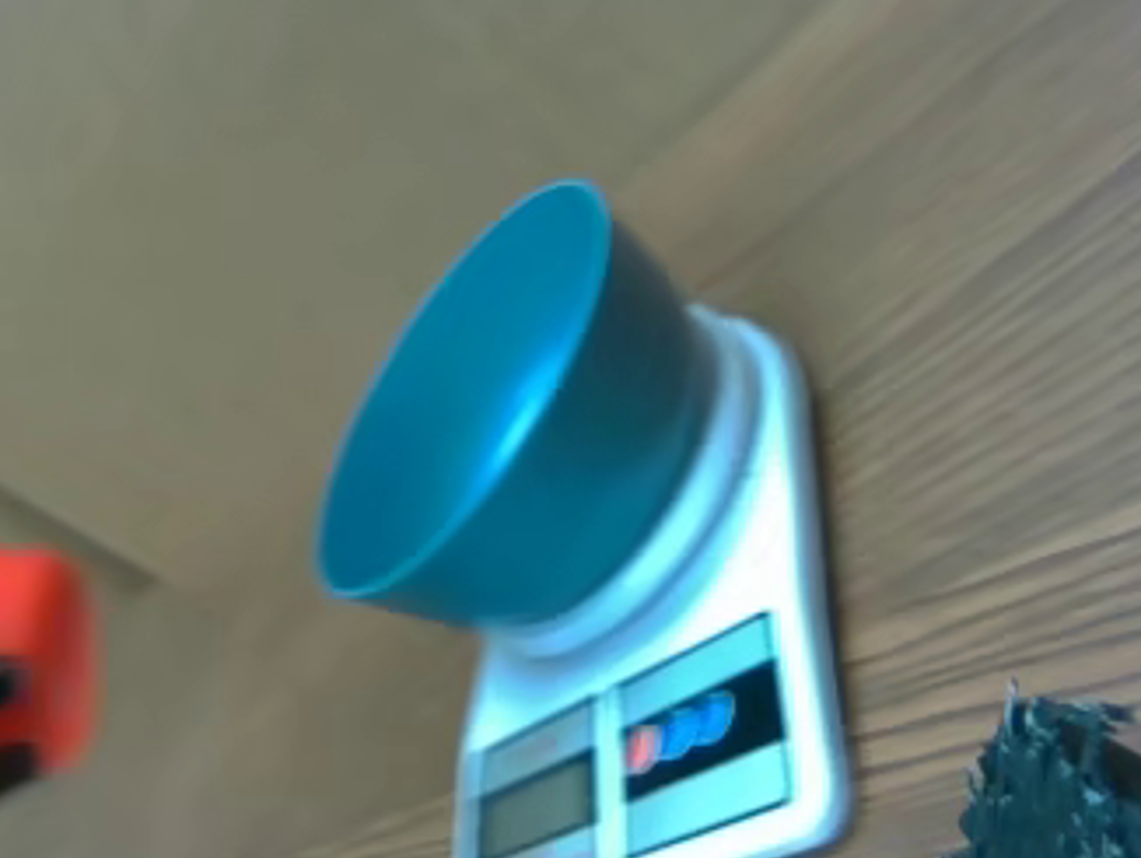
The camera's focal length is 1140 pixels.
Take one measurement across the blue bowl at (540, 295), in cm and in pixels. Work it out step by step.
True size ≈ 13.7 cm
Edges: (417, 614), (638, 245)
Apparent size = √((638 - 417)² + (614 - 245)²) = 430 px
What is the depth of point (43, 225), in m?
0.788
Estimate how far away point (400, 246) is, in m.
0.745
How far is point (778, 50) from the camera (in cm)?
58.7
